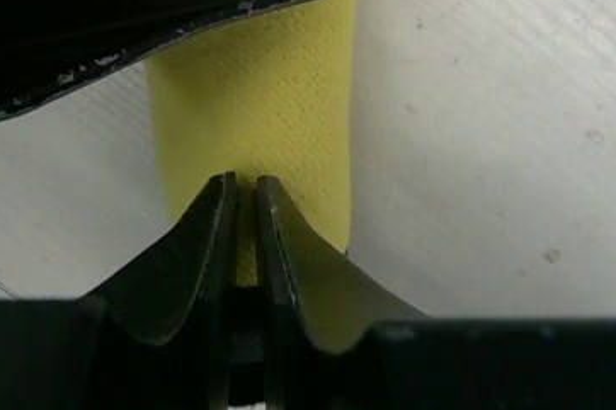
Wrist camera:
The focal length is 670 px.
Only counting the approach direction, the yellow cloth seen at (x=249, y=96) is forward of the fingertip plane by 19 mm.
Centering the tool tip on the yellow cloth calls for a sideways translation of 1 mm right.
